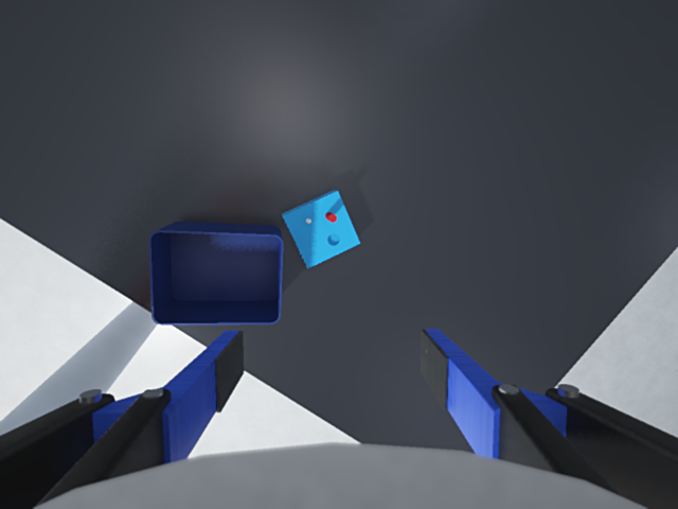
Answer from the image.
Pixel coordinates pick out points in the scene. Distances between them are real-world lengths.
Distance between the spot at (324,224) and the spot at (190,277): 18.8 centimetres
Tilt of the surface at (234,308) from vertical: 0°
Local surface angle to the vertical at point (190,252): 90°
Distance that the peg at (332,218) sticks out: 2.9 centimetres
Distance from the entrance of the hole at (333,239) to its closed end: 0.5 centimetres
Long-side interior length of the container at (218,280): 13.5 centimetres
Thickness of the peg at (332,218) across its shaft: 1.0 centimetres
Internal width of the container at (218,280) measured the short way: 10.1 centimetres
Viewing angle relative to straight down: 16°
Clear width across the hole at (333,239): 1.6 centimetres
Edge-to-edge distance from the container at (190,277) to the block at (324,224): 1.1 centimetres
